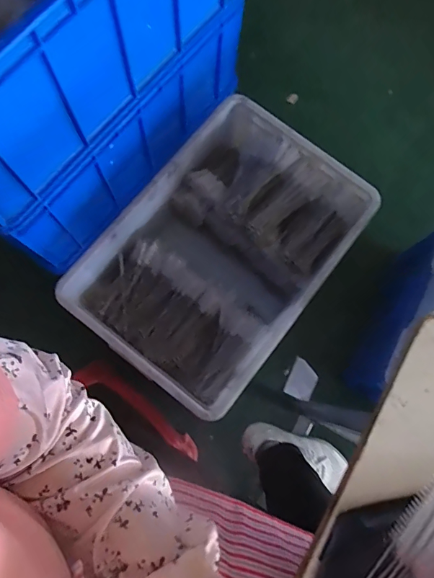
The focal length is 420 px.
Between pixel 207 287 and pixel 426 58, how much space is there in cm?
112.6

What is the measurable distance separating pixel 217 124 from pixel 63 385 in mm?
746

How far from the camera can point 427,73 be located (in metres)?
1.36

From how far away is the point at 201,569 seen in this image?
0.24m

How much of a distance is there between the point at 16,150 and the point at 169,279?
43.1 centimetres

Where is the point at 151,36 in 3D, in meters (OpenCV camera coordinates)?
(-0.092, -0.353, 0.581)

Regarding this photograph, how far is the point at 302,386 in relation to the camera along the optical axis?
102.2cm

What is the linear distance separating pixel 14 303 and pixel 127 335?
503 mm

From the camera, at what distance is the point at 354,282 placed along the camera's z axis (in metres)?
1.08

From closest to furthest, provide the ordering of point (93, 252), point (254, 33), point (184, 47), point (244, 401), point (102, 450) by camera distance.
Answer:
point (102, 450)
point (184, 47)
point (93, 252)
point (244, 401)
point (254, 33)

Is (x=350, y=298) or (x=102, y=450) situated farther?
(x=350, y=298)

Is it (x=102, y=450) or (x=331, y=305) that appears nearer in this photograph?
(x=102, y=450)

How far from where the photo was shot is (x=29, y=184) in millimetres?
581

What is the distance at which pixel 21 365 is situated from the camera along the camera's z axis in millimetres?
270

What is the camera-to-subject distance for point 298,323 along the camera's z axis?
1114 millimetres

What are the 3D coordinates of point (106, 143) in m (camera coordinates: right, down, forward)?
(-0.174, -0.228, 0.653)

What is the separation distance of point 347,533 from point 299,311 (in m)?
0.50

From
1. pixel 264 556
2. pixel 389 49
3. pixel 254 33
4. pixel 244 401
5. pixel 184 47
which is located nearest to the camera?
pixel 264 556

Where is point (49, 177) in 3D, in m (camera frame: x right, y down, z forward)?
(-0.243, -0.162, 0.603)

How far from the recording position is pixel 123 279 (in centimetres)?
91.9

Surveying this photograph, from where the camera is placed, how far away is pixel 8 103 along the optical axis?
45.7cm

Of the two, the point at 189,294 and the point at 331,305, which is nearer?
the point at 189,294

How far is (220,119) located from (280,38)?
0.52 meters
